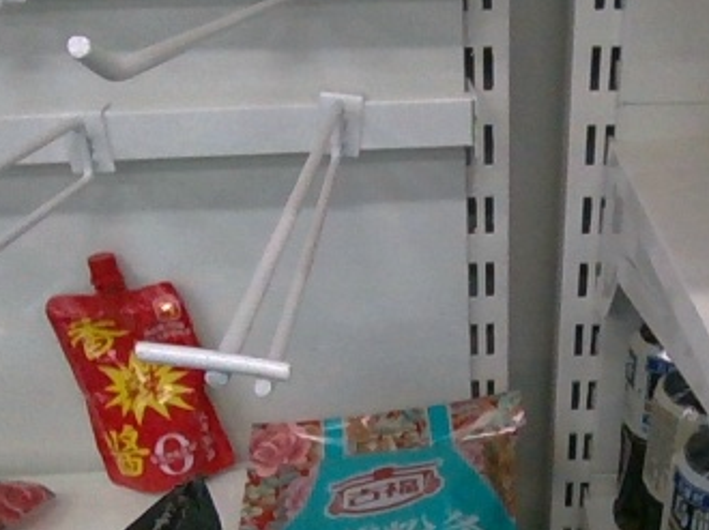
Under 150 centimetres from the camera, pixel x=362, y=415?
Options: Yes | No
Yes
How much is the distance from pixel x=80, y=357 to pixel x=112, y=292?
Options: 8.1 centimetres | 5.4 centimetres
5.4 centimetres
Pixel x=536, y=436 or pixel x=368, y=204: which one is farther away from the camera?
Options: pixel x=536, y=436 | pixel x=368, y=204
pixel x=536, y=436
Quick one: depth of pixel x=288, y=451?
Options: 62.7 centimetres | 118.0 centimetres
62.7 centimetres
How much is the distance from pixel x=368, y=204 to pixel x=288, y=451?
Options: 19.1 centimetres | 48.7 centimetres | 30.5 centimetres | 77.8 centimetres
19.1 centimetres
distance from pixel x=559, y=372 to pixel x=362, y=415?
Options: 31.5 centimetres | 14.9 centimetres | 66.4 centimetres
14.9 centimetres
